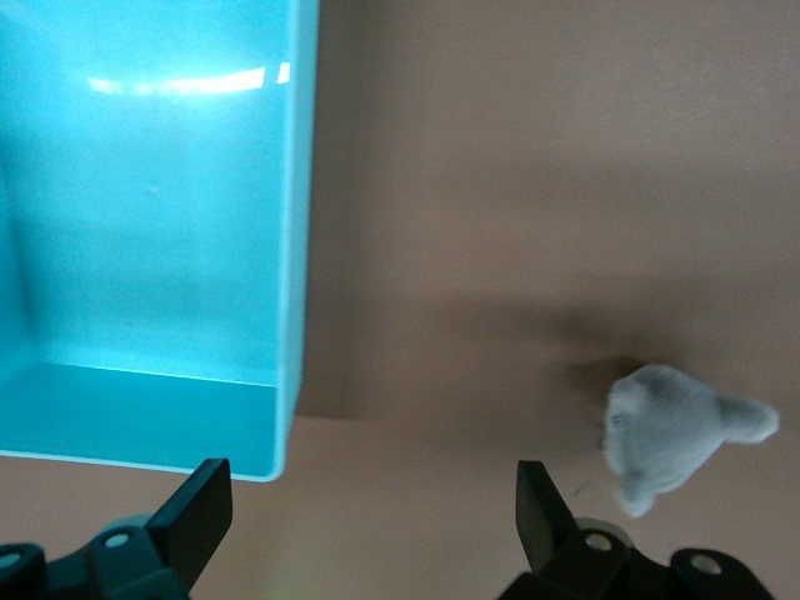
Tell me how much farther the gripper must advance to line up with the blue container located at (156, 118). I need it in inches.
7.0 in
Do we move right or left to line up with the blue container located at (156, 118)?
Left
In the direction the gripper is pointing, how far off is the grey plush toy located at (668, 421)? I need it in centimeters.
19.2 cm
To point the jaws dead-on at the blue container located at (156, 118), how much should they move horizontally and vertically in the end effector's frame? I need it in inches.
Left 6.2 in, up 6.9 in
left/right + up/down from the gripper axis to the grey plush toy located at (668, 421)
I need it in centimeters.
Right 20.7 cm, down 4.2 cm
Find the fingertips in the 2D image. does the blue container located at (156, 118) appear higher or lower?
Higher
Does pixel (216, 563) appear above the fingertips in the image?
No
